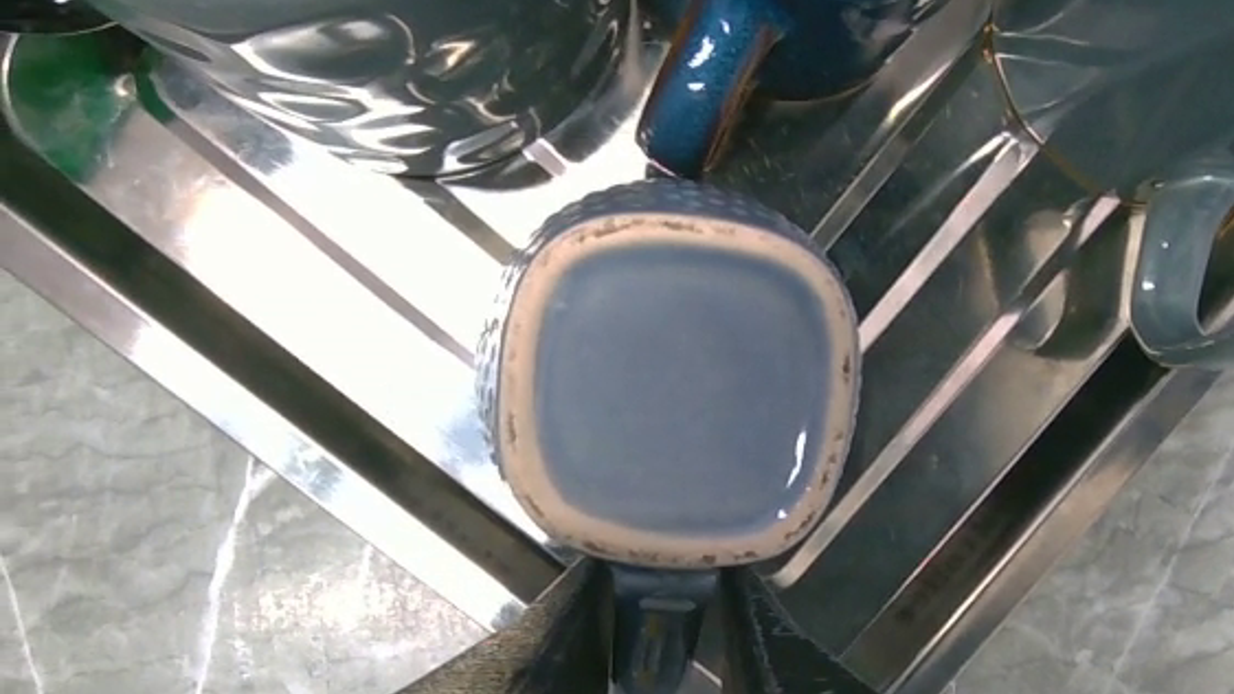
how wide would u say the grey-blue mug at pixel (670, 350) is
Options: 2 inches | 4 inches | 1 inch
-> 2 inches
Camera-wise, the dark blue mug at pixel (793, 20) or the grey-blue mug at pixel (670, 350), which is closer?
Options: the dark blue mug | the grey-blue mug
-> the grey-blue mug
